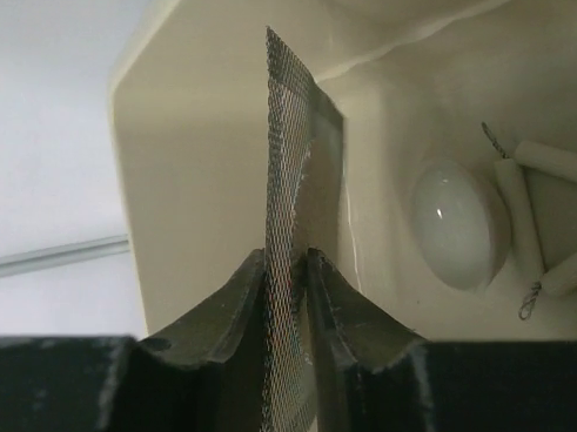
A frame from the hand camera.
<question>What distance is the spot at 250,289 from the camera at? Roughly is fine. Reply in plain English.</question>
<answer>The spot at 250,289 sits 11 cm from the camera.</answer>
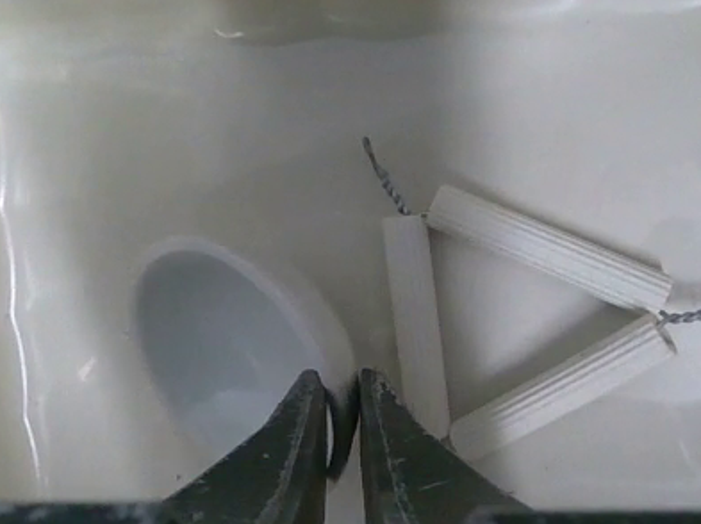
<question>What distance is the spot at 27,442 from the camera at? Roughly is fine. Reply in plain English.</question>
<answer>The spot at 27,442 sits 21 cm from the camera.</answer>
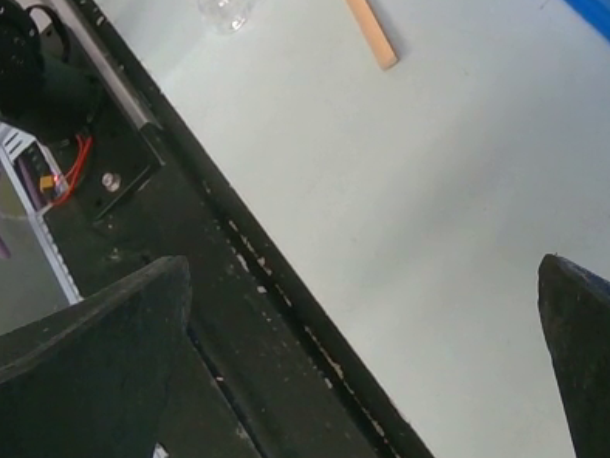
<question>What distance is the spot at 404,153 from the camera at? Roughly is fine. Reply in plain English.</question>
<answer>The spot at 404,153 sits 39 cm from the camera.</answer>
